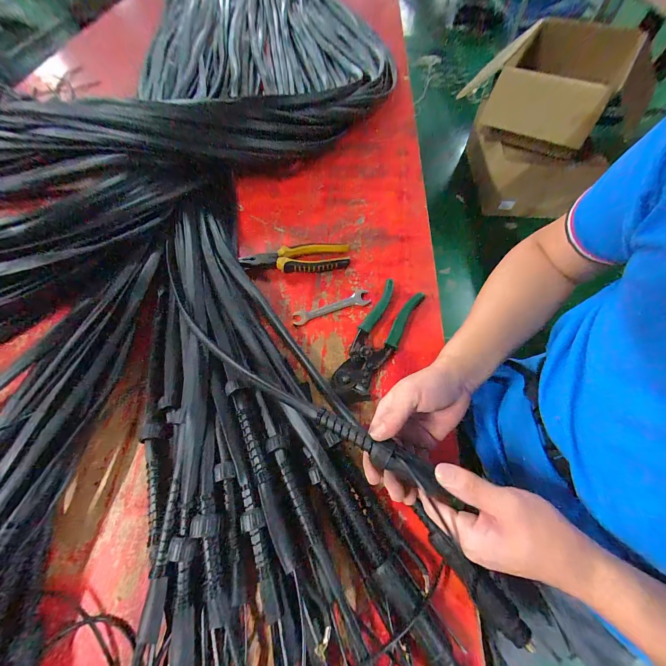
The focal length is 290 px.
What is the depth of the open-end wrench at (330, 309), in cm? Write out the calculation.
Opposite edges: (292, 319), (366, 296)
Physical size parallel to the image plane: about 12.9 cm
Size in the image = sqrt((366 - 292)^2 + (319 - 296)^2) = 77 px
Distance = focal length * physical size / size in the image = 290 * 12.9 / 77 = 48.6 cm
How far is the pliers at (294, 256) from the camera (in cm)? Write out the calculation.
Opposite edges: (239, 258), (350, 258)
Physical size parallel to the image plane: about 20.1 cm
Size in the image = 350 - 239 = 111 px
Distance = focal length * physical size / size in the image = 290 * 20.1 / 111 = 52.5 cm
